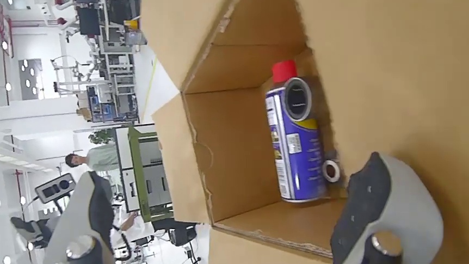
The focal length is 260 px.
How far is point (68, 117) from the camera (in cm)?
572.5
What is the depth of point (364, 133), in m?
0.136
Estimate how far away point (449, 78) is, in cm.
9.6
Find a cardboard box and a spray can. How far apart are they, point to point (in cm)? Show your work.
Cardboard box: at (433, 5), depth ≈ 9.5 cm
Spray can: at (298, 149), depth ≈ 34.5 cm
Gap across the image ≈ 4.9 cm
Depth gap = 34.5 − 9.5 = 25.0 cm
Distance = √(gap across the image² + depth gap²) = √(4.9² + 25.0²) = 25.5 cm
